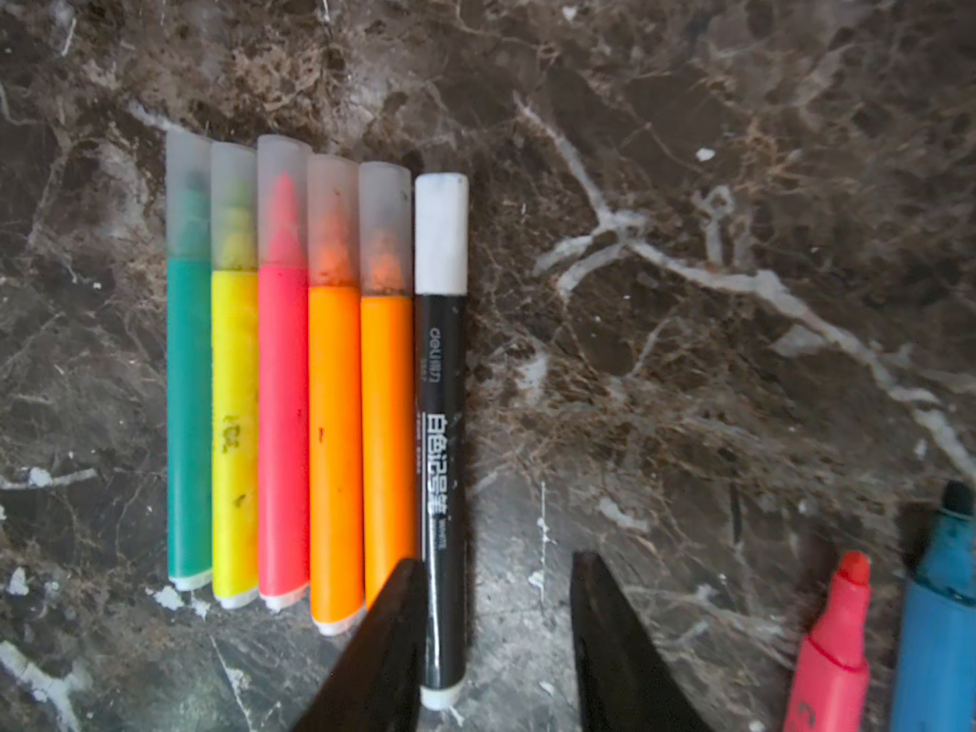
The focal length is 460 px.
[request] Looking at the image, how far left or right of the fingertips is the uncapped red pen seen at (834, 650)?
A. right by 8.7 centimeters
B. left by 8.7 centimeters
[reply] A. right by 8.7 centimeters
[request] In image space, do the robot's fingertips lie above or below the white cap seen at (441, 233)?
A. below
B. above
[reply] A. below
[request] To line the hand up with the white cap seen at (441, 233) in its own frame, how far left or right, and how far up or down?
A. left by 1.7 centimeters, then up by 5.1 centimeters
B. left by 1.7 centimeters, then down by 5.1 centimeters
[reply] A. left by 1.7 centimeters, then up by 5.1 centimeters
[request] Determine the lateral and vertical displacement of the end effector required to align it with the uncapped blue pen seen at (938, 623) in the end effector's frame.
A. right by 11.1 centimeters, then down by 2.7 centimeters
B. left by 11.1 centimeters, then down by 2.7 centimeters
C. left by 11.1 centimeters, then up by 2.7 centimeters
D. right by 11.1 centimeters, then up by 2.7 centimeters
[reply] A. right by 11.1 centimeters, then down by 2.7 centimeters
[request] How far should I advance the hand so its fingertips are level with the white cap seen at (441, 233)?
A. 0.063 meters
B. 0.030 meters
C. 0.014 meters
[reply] A. 0.063 meters
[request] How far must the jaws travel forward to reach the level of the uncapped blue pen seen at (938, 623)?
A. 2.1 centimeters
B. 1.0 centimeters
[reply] B. 1.0 centimeters
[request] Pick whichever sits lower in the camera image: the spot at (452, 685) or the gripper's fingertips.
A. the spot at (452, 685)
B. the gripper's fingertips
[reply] A. the spot at (452, 685)
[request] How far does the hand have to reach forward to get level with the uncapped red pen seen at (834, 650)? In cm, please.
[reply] 0.9 centimeters.
